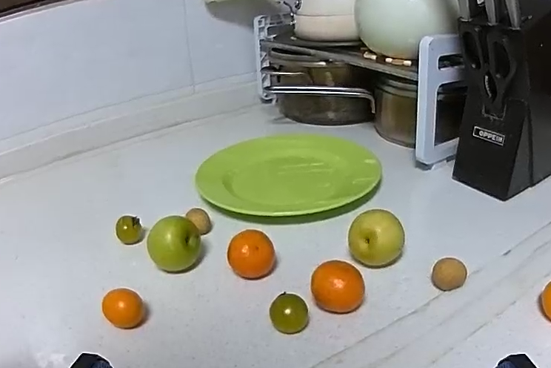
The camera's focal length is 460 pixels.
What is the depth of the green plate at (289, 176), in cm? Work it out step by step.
Physical size ≈ 22.3 cm
Edge pixels: (194, 178), (382, 172)
Size in pixels = √((382 − 194)² + (178 − 172)²) = 188 px
Distance = focal length × physical size / size in pixels = 460 × 22.3 / 188 = 54.6 cm
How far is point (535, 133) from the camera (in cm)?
47.0
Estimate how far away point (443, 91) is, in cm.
53.2
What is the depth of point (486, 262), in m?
0.399
